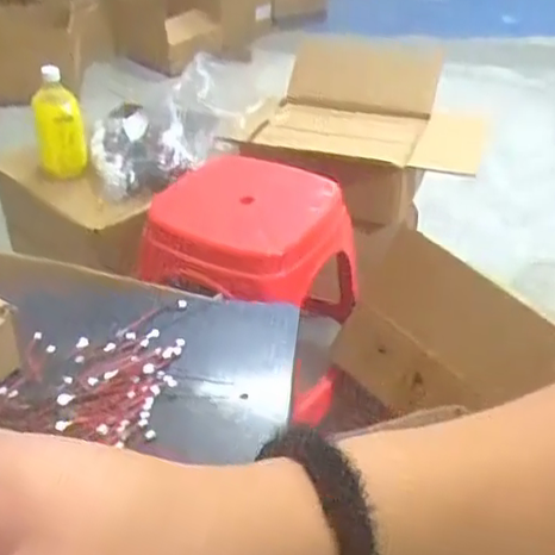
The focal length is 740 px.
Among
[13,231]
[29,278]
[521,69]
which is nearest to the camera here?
[29,278]

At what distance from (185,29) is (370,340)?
1585mm

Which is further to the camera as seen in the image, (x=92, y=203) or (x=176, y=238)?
(x=92, y=203)

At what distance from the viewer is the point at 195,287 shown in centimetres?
114.1

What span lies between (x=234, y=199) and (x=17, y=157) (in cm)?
44.4

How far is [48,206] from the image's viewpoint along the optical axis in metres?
1.292

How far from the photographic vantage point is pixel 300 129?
147.6cm

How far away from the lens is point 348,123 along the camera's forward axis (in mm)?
1497

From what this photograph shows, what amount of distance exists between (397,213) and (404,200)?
34mm

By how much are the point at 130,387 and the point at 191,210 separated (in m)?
0.707

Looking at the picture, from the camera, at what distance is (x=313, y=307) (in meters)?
1.421

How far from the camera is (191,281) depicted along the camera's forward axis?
44.64 inches

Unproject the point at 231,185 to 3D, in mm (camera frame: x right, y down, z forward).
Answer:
(-72, -145, 1170)

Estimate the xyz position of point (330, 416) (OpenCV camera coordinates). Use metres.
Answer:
(0.087, 0.228, 1.225)

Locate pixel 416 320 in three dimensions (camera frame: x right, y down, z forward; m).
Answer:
(0.211, 0.066, 1.128)

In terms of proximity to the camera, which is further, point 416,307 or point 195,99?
point 195,99

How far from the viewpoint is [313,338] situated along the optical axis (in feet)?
4.756

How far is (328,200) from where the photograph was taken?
3.951 feet

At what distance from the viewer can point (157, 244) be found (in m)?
1.144

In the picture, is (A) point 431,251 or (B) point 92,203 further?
(B) point 92,203

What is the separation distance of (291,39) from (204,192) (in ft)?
5.489

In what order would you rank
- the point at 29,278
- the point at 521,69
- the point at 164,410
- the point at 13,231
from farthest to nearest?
the point at 521,69 → the point at 13,231 → the point at 29,278 → the point at 164,410
